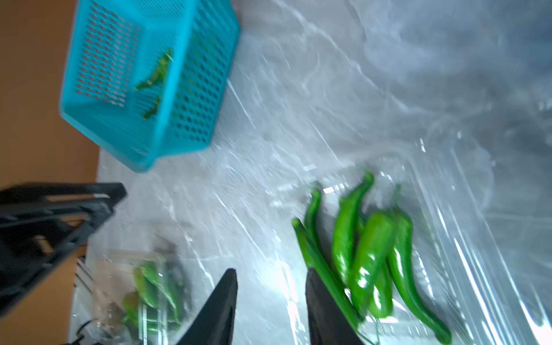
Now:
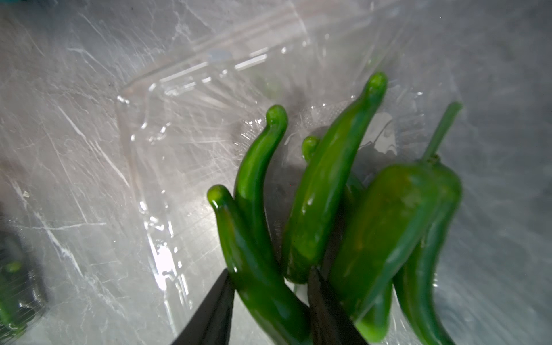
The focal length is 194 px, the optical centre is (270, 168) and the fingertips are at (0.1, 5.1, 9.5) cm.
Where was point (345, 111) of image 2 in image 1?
[355, 189]
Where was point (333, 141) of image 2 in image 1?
[349, 204]
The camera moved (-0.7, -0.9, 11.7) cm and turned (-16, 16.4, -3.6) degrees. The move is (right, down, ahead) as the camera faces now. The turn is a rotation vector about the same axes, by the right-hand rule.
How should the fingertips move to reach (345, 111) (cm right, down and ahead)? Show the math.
In image 1: (355, 189)
Lens distortion: small
With the camera's turn undone = (355, 189) rotated by (16, -16.4, 3.6) degrees = (295, 138)
Parallax in x = 295 - 345 = -50 px
Pixels from centre = 295 - 270 = 25 px
Depth = (focal length * move right - pixels from centre * move ahead) / parallax = (194 * (-0.7) - 25 * 11.7) / (-50) = (-135.8 - 292.5) / (-50) = -428.3 / (-50) = 8.6 cm
Right of the camera = (x - centre x) * depth / focal length = (345 - 270) * 8.6 / 194 = 3.3 cm
Down from the camera = (y - centre y) * depth / focal length = (111 - 168) * 8.6 / 194 = -2.5 cm
From the fingertips = (right, down, depth) - fingertips = (3.3, -2.5, 8.6) - (0.1, 5.1, 9.5) = (3.2, -7.6, -0.9) cm
Would closing now pinch that exact spot? no
